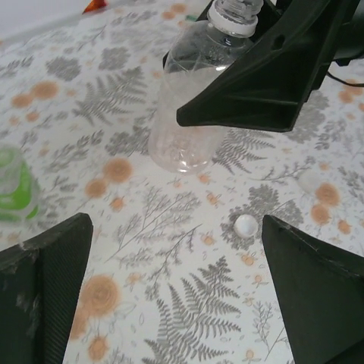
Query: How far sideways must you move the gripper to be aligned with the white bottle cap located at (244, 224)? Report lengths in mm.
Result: Right 95 mm
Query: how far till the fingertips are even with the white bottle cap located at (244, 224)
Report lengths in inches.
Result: Around 5.4 in
